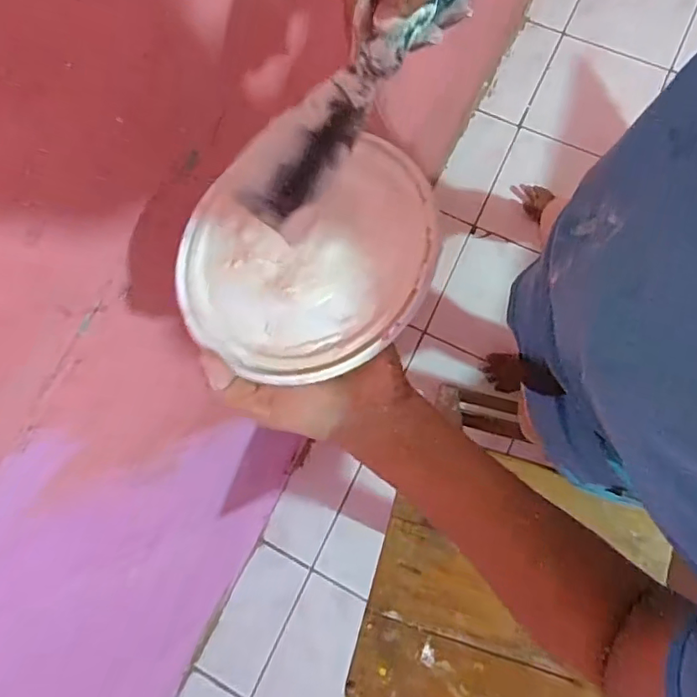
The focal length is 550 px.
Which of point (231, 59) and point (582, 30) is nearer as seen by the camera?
point (231, 59)

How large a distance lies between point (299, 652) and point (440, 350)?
81.4cm

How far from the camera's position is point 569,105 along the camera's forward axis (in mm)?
1339

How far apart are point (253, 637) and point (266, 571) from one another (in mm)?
144

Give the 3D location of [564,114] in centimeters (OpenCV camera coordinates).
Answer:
(58.6, -63.6, 134.2)

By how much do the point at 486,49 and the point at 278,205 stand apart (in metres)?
1.566

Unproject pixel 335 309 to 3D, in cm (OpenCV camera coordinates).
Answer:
(-0.6, -2.8, 35.3)

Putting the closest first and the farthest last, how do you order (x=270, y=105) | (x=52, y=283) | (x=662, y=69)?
1. (x=52, y=283)
2. (x=270, y=105)
3. (x=662, y=69)

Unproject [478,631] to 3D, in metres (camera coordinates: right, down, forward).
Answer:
(0.149, 0.302, 0.650)

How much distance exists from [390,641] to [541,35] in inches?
57.38

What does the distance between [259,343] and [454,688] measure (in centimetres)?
48.9

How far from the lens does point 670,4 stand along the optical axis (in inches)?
49.06

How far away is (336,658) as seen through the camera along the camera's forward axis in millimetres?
1530

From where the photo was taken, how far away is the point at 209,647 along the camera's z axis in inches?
58.51

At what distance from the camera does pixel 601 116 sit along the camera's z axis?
1318 mm

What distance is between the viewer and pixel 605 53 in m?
1.324

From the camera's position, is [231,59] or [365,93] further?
[231,59]

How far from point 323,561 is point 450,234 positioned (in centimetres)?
90.9

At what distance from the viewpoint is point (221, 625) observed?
1503 mm

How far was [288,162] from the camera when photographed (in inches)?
11.39

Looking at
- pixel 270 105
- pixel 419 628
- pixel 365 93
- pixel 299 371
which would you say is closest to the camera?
pixel 365 93

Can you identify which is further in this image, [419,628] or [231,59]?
[419,628]

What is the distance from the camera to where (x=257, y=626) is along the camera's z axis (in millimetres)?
1492
